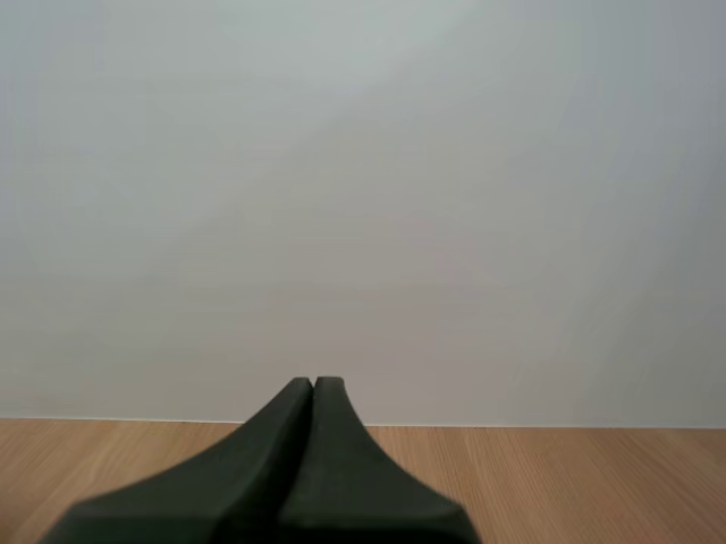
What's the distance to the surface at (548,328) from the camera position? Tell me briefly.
42.2 centimetres from the camera.

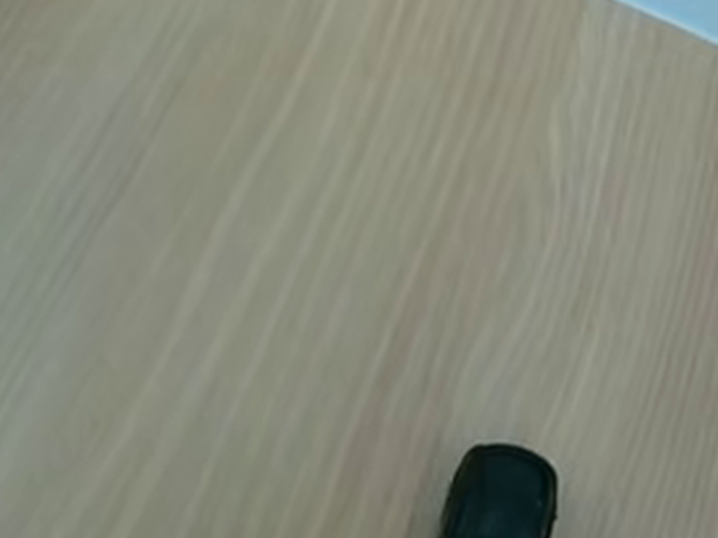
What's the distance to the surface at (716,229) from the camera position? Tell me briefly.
32.6 centimetres from the camera.

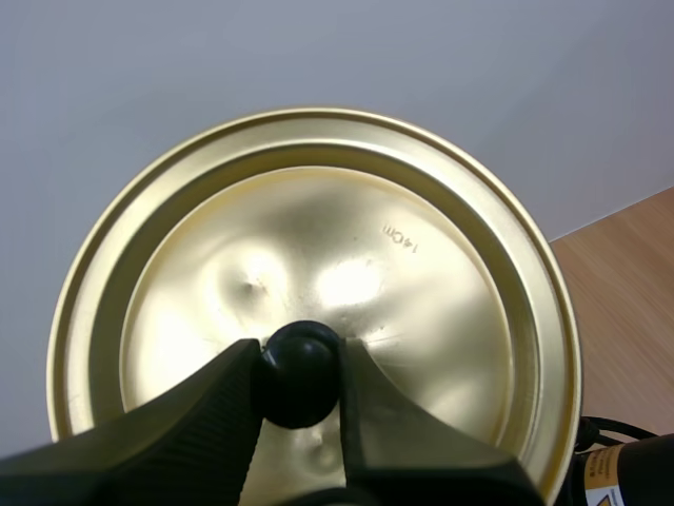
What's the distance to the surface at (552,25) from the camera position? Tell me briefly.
26.1 centimetres from the camera.

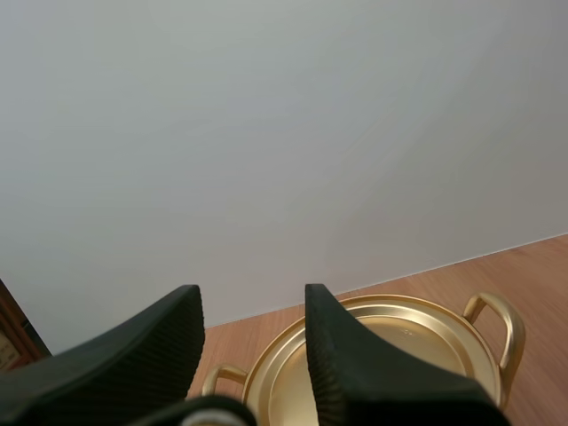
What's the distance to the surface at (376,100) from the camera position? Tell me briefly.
36.0 centimetres from the camera.

